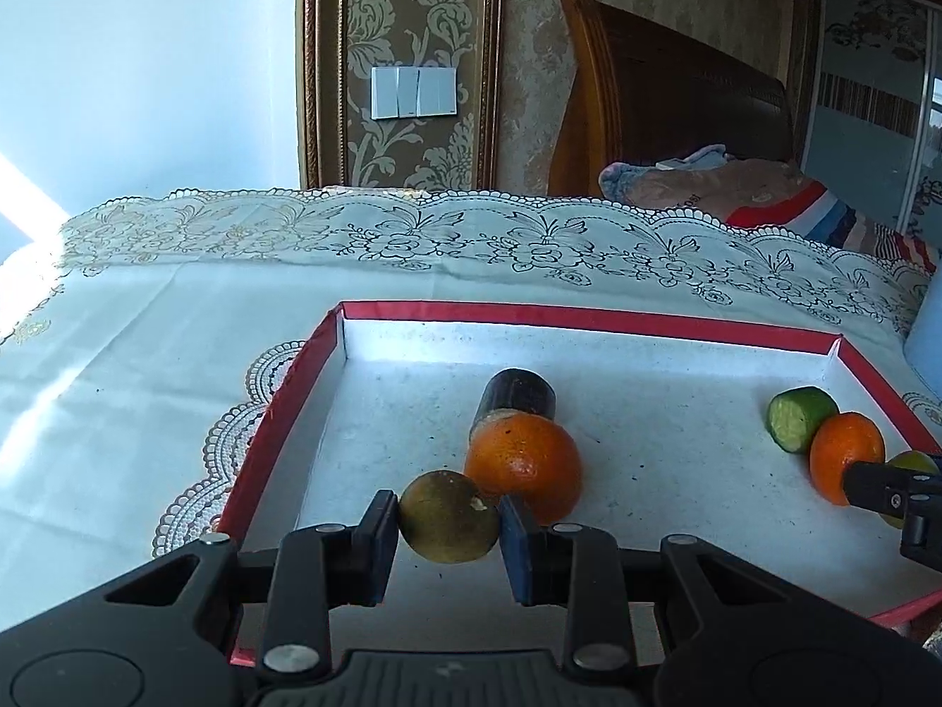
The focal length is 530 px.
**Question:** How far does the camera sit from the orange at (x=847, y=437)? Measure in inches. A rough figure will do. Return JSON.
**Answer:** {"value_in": 7}

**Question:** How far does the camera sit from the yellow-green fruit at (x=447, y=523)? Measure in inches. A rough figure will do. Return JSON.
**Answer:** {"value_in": 5}

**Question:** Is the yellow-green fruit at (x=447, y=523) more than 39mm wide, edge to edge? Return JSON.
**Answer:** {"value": false}

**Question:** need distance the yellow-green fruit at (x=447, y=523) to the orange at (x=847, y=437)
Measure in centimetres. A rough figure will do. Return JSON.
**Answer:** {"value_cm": 19}

